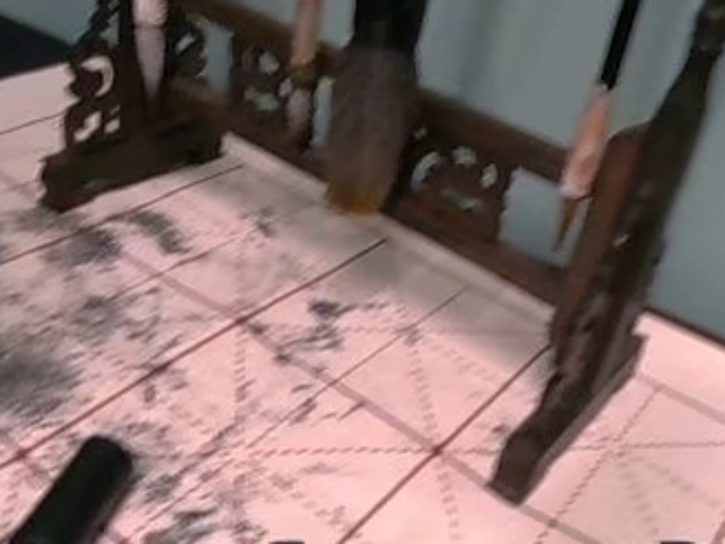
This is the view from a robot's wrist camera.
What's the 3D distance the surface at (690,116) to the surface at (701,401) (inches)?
About 5.8 in
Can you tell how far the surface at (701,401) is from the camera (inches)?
About 13.8 in
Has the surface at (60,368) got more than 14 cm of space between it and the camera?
Yes
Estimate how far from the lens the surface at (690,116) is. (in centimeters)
About 25.3 cm
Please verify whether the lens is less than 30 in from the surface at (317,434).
Yes
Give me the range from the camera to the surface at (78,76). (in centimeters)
About 39.1 cm
